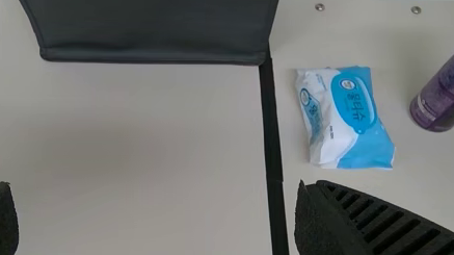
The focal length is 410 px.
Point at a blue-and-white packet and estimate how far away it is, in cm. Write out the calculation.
Pixel: (346, 121)
Edges: (335, 69), (354, 168)
Span in the image = √((354 - 335)² + (168 - 69)²) = 101 px
Actual span ≈ 11.8 cm
Depth = focal length · actual span / span in the image = 410 · 11.8 / 101 = 47.9 cm
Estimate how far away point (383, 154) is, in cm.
44.6
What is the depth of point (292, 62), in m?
0.545
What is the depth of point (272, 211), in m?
0.456
